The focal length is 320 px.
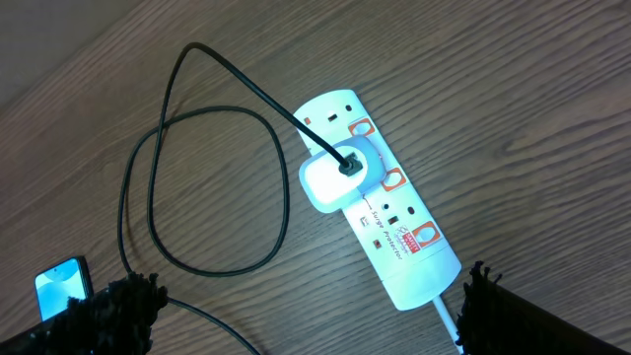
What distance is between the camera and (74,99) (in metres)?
0.43

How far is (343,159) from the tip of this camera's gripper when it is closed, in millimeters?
141

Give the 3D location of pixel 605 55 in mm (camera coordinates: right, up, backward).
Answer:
(250, 103, -271)

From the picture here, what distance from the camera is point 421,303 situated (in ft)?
0.86

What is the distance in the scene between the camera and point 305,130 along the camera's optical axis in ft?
0.70

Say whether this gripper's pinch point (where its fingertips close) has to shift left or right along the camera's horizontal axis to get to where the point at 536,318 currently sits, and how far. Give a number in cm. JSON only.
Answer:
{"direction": "right", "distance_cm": 4.8}

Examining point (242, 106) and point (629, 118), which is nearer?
point (629, 118)

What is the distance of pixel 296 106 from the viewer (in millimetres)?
341

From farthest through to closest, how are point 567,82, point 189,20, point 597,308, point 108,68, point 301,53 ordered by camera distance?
1. point 108,68
2. point 189,20
3. point 301,53
4. point 567,82
5. point 597,308

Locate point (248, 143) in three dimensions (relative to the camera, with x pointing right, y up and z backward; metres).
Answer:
(-0.070, 0.036, -0.350)

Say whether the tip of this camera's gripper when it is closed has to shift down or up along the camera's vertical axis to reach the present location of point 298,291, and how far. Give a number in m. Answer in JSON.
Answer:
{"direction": "down", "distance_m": 0.080}

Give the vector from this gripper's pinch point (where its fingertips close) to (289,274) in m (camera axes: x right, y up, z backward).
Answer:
(-0.023, -0.064, -0.227)

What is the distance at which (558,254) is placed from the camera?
0.867 ft

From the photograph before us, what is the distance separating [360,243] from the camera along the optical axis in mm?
307

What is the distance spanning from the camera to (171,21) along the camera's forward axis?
39.8cm

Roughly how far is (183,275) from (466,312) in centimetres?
32.7

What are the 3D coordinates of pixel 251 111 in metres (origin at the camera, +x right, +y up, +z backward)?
(-0.066, 0.070, -0.350)

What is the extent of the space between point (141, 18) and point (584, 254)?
1.777 feet

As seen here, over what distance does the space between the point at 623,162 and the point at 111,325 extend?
357 millimetres

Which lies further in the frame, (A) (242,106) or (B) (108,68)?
(B) (108,68)

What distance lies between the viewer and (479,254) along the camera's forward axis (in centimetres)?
27.9

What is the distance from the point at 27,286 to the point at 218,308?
279mm

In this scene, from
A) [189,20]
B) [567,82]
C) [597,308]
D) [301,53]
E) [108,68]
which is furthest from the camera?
[108,68]

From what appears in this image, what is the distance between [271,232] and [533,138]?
259 millimetres

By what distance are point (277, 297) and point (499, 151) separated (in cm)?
25.1

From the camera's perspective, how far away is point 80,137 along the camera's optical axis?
416mm

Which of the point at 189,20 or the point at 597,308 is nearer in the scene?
the point at 597,308
